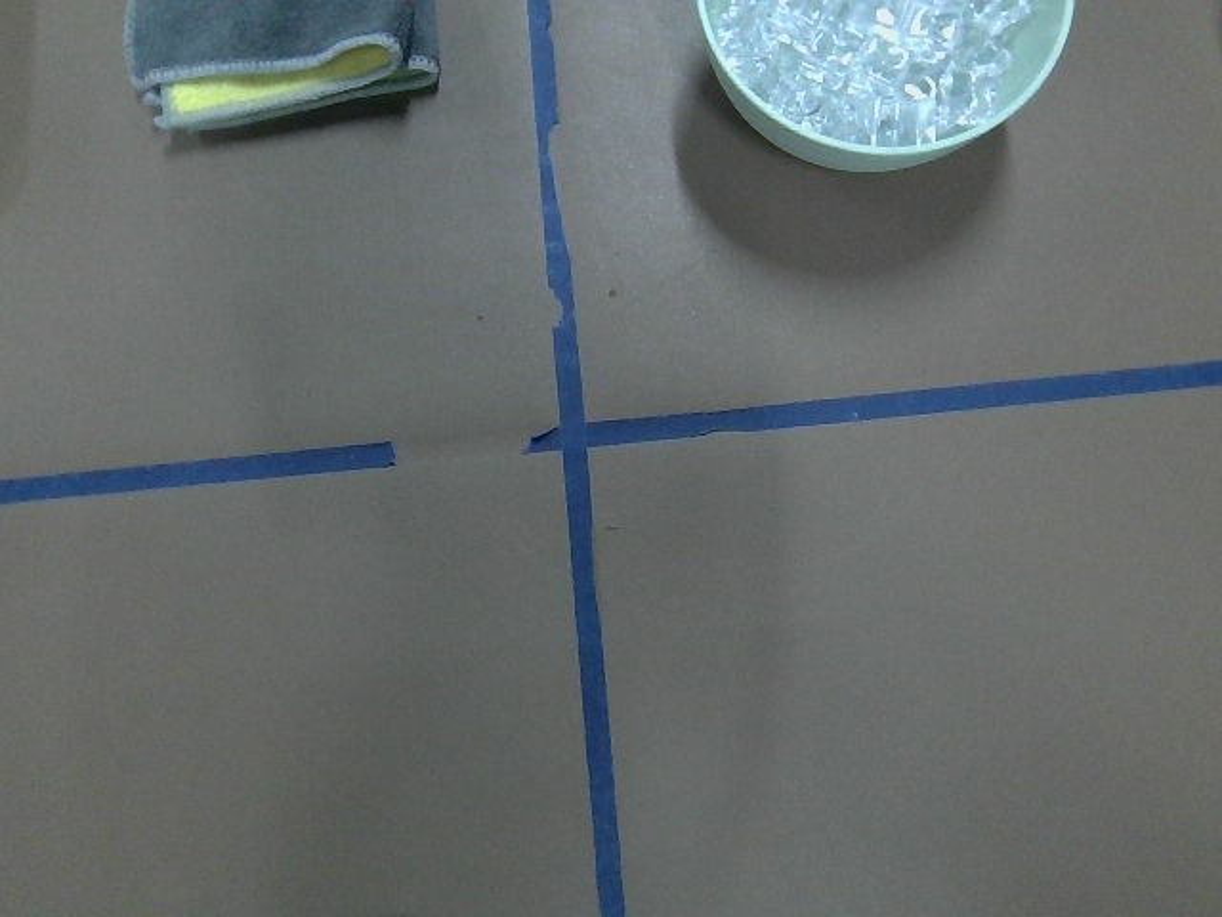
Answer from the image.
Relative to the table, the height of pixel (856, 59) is 27 mm.
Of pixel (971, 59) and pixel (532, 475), pixel (971, 59) is higher.
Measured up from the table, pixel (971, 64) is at 33 mm.
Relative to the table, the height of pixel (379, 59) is 19 mm.
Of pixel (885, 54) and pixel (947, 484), pixel (947, 484) is lower.
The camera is 347 mm above the table.
